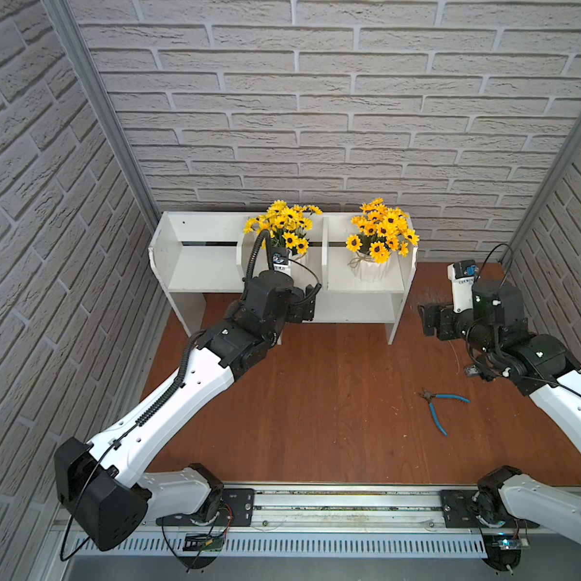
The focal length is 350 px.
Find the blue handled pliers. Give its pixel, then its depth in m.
(430, 397), 0.917 m
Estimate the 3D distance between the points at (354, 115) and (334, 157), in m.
0.127
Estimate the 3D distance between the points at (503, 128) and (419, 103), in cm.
24.2
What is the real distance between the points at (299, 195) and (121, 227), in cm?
51.7
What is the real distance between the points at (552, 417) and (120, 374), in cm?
101.2
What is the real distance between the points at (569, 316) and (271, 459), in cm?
86.8
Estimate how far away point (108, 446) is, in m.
0.408
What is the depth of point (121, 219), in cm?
97.1
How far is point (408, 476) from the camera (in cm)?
80.5
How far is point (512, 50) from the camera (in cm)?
78.2
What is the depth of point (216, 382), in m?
0.479
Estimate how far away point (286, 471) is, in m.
0.813
